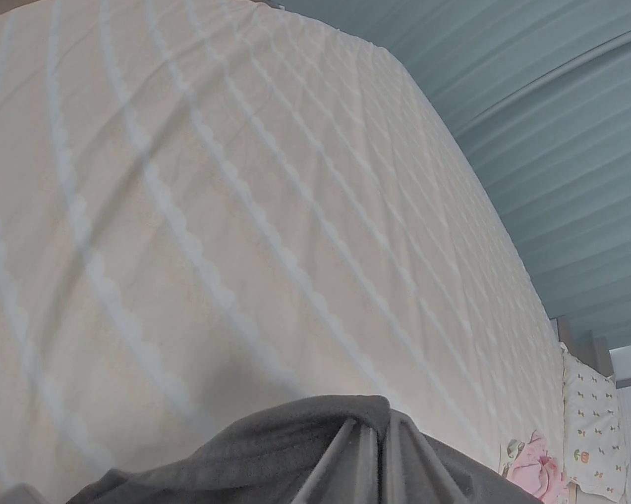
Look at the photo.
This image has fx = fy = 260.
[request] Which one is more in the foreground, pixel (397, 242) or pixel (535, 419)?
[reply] Pixel (397, 242) is nearer the lens.
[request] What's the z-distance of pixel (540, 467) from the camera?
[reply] Somewhere near 277 mm.
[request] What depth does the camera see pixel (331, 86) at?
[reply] That's 480 mm.
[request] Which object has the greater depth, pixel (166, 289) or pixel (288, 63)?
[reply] I think pixel (288, 63).
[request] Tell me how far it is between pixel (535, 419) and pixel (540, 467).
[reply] I'd say 235 mm.
